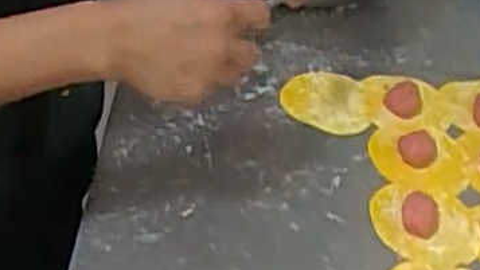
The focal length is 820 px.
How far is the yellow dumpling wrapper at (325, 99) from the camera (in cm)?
78.8
